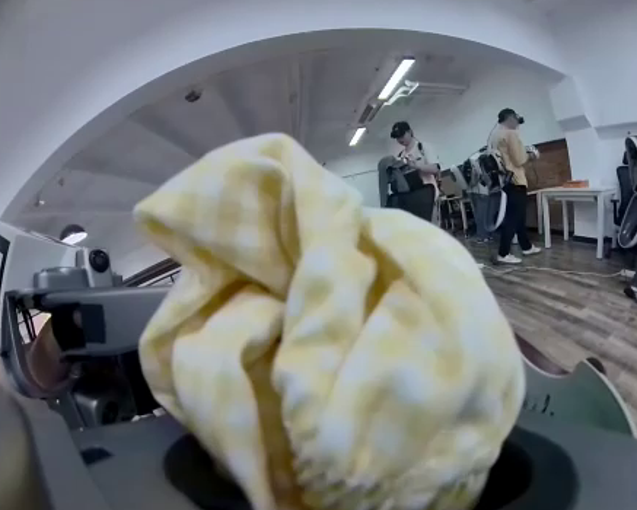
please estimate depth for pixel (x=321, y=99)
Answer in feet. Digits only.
12.9
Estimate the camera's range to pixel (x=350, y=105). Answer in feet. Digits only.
14.0
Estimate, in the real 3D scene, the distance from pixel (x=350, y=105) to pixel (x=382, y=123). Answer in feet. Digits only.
3.4
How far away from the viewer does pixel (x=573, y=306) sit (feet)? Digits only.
2.6
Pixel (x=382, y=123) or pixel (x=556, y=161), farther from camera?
pixel (x=382, y=123)
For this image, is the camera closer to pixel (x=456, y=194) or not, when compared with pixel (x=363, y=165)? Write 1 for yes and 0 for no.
1
